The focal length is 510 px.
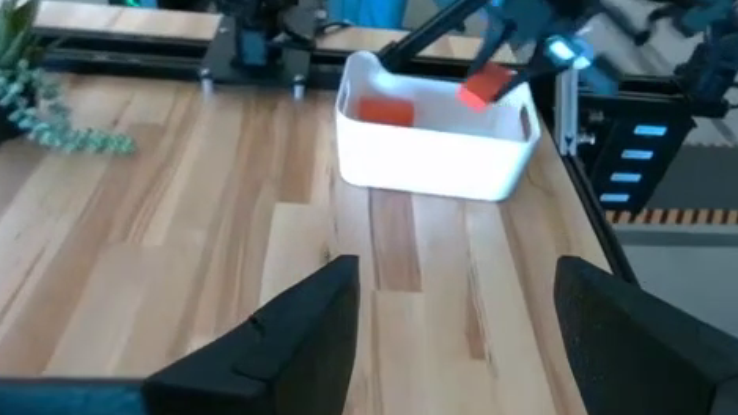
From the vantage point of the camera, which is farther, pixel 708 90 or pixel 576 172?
pixel 708 90

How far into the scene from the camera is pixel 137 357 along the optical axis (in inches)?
14.94

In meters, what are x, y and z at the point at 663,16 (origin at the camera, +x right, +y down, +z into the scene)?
(0.240, -0.157, 0.389)

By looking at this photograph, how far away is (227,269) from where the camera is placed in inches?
17.29

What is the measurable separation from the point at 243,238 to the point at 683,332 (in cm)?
42.6

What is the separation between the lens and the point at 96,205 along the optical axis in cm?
48.3

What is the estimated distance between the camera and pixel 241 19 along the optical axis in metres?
0.592

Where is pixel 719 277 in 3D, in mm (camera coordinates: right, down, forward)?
(1155, 232, 1570)

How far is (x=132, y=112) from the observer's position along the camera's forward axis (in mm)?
588

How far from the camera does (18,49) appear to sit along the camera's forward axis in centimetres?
50.1

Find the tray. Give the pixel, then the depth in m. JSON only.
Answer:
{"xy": [433, 148], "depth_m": 0.472}

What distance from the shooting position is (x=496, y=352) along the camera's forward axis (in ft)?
1.296

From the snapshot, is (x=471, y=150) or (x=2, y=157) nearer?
(x=471, y=150)

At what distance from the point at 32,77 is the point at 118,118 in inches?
3.37

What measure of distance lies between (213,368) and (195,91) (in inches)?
24.18

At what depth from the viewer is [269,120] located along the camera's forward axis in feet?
1.954

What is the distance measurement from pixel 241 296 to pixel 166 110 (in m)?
0.280

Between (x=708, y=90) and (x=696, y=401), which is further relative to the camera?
(x=708, y=90)
